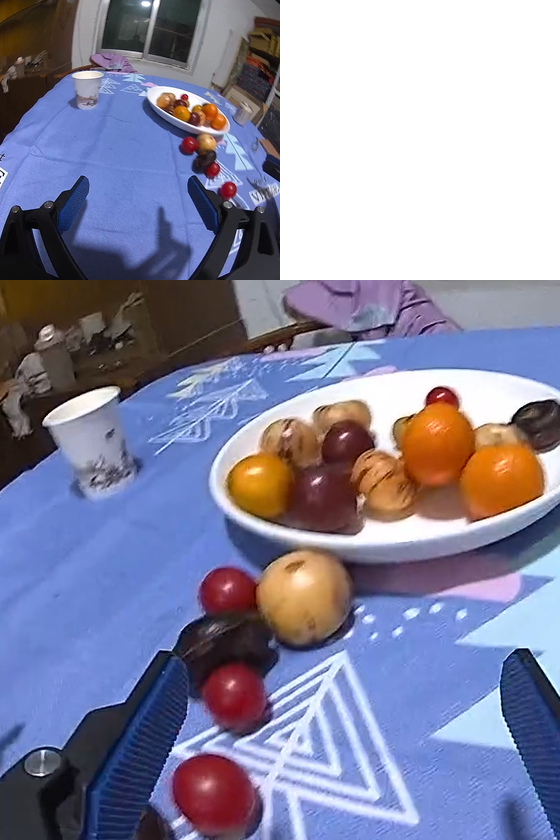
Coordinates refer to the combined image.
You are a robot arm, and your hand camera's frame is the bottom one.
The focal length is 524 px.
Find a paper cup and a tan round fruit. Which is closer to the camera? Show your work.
Paper cup: pixel (91, 441), depth ~ 40.5 cm
Tan round fruit: pixel (303, 595), depth ~ 23.2 cm
Compare the depths: 23.2 < 40.5
Closer: tan round fruit
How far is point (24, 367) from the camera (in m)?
1.284
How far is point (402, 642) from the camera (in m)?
0.236
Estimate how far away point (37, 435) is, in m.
1.319
